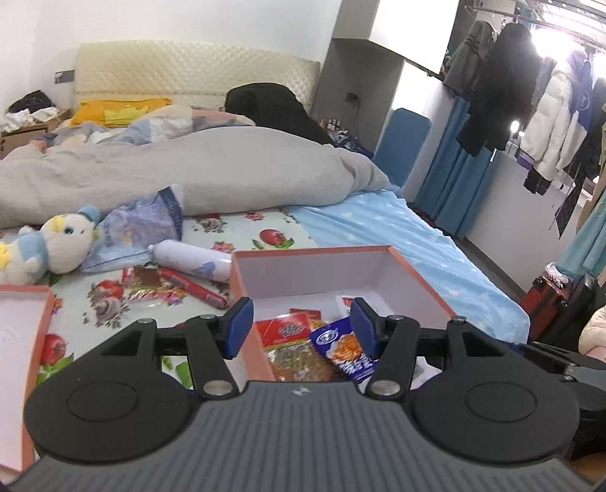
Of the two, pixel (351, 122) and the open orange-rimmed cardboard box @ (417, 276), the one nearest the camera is the open orange-rimmed cardboard box @ (417, 276).
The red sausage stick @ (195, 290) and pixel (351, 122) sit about 212 centimetres from each other.
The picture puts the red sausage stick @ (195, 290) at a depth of 50 centimetres.
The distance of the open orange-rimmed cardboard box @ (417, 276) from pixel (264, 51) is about 191 centimetres.
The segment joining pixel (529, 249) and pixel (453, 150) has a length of 110 centimetres.
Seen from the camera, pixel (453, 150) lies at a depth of 223 centimetres.
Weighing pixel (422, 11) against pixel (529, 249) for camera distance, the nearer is pixel (422, 11).
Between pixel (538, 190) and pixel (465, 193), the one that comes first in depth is pixel (538, 190).
